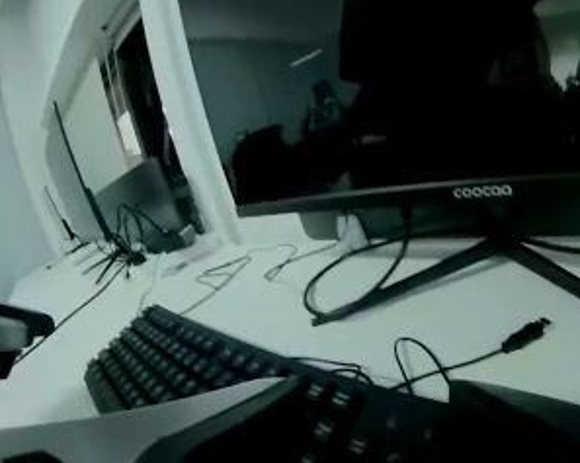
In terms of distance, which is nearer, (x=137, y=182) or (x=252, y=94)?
(x=252, y=94)

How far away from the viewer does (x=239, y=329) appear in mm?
339

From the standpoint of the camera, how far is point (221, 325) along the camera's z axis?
0.36 m

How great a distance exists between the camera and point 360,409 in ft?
0.47

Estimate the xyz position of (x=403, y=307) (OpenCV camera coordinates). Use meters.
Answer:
(0.104, 0.073, 0.259)

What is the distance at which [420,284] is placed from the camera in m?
0.27

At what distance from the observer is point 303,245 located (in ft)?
1.74

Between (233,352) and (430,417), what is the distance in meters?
0.17

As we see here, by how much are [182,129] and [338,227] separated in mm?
560

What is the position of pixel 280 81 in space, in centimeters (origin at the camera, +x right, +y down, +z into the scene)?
(-1.4, -14.5, 27.6)

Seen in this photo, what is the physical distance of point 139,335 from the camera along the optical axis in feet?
1.13

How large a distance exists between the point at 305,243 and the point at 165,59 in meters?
0.61

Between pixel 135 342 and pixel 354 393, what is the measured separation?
0.915 feet

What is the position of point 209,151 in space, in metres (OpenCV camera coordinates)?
(-0.208, -0.202, 0.767)

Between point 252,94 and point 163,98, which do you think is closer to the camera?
point 252,94

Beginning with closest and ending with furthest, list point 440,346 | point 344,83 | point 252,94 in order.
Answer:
point 440,346
point 344,83
point 252,94

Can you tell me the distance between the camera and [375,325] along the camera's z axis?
25.2cm

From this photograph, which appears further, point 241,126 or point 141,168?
point 141,168

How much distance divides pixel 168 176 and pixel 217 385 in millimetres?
1497

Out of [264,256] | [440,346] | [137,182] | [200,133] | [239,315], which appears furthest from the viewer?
[137,182]

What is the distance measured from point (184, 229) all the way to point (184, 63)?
0.41 m

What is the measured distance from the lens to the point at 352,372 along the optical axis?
21.1cm

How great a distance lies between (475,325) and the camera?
0.647 ft
